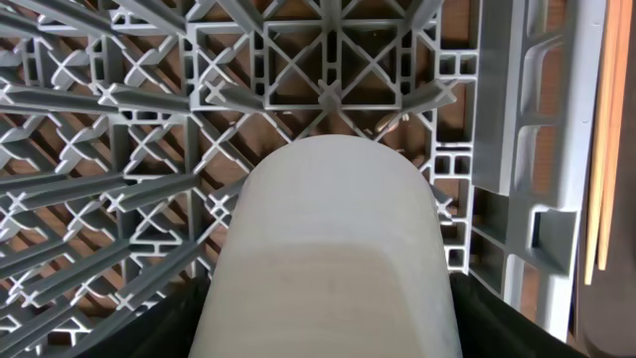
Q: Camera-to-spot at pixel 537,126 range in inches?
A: 6.4
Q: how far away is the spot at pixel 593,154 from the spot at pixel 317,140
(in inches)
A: 9.2
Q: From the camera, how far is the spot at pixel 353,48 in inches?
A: 8.4
